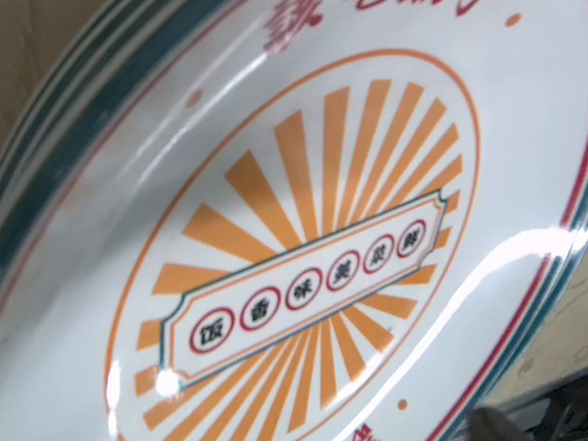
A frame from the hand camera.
**Is the spot at pixel (112,294) or is the spot at pixel (516,57) the farther one from the camera?**
The spot at pixel (516,57).

**Is the spot at pixel (430,277) or is the spot at pixel (126,244) the farther one from the camera?**
The spot at pixel (430,277).

**Is the spot at pixel (405,350) or is the spot at pixel (112,283) the farther one from the camera?**
The spot at pixel (405,350).

**Range to the spot at pixel (10,60)? Roughly is fine.**
Approximately 104 mm.

**How far off is the spot at pixel (10,60) from the spot at pixel (516,57)? Roughly is fine.**
Approximately 126 mm.

**Distance, the spot at pixel (112,283) to the spot at pixel (430,277)? Roughly is fine.**
Approximately 113 mm.

